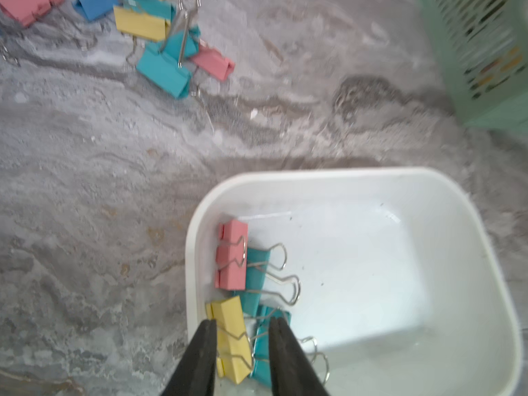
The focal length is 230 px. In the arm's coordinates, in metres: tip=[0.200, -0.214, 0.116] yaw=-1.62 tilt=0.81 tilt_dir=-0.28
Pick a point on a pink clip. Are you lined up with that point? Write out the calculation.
Pink clip: at (232, 256)
Going straight down, the gripper lands at: (219, 304)
Gap right in the image ≈ 0.008 m
Gap up in the image ≈ 0.031 m
Image right, in the arm's axes = (cos(yaw), sin(yaw)) = (cos(-1.62), sin(-1.62)) = (-0.049, -0.999)
Image up, in the arm's axes = (-sin(yaw), cos(yaw)) = (0.999, -0.049)
Move = gap right · image right + gap up · image up = 0.008 · (-0.049, -0.999) + 0.031 · (0.999, -0.049) = (0.031, -0.010) m
New position = tip + move = (0.200, -0.214) + (0.031, -0.010) = (0.231, -0.224) m
Distance to move = √(0.031² + (-0.010)²) = 0.033 m
Lined up (within 0.02 m)? 0.033 ≥ 0.02, so no
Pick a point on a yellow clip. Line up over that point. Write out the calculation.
Yellow clip: at (230, 340)
Going straight down, the gripper lands at: (219, 304)
Gap right in the image ≈ 0.008 m
Gap up in the image ≈ -0.022 m
Image right, in the arm's axes = (cos(yaw), sin(yaw)) = (cos(-1.62), sin(-1.62)) = (-0.049, -0.999)
Image up, in the arm's axes = (-sin(yaw), cos(yaw)) = (0.999, -0.049)
Move = gap right · image right + gap up · image up = 0.008 · (-0.049, -0.999) + (-0.022) · (0.999, -0.049) = (-0.022, -0.007) m
New position = tip + move = (0.200, -0.214) + (-0.022, -0.007) = (0.178, -0.221) m
Distance to move = √((-0.022)² + (-0.007)²) = 0.023 m
Lined up before the move (within 0.02 m)? 0.023 ≥ 0.02, so no
